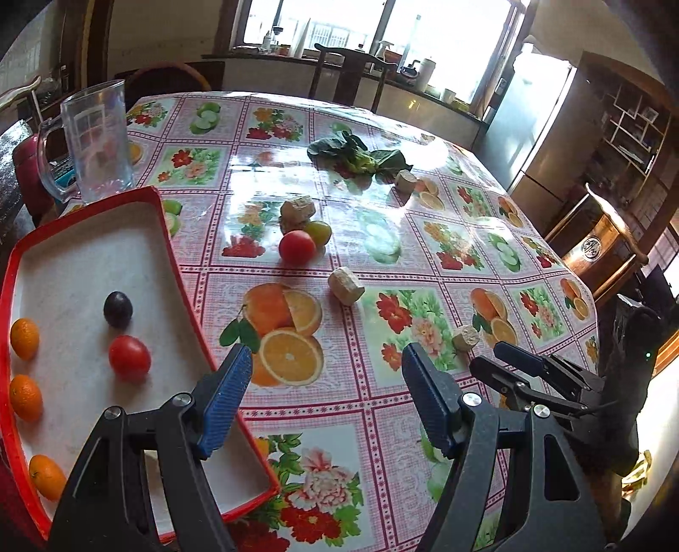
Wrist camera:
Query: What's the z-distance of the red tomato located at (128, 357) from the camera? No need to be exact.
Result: Depth: 0.13 m.
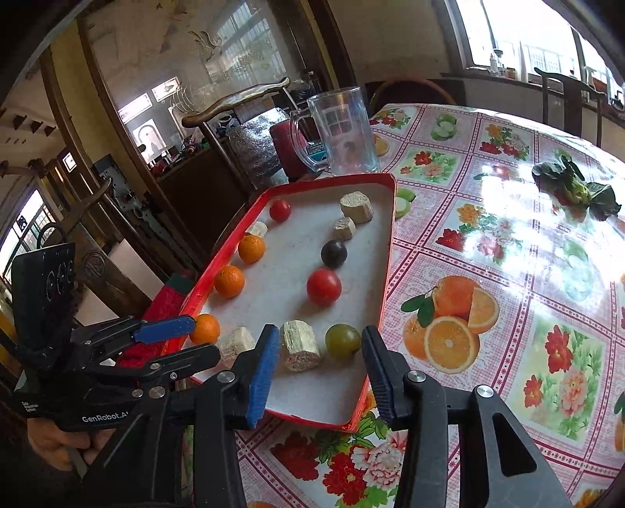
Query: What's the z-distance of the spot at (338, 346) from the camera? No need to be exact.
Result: Depth: 0.17 m.
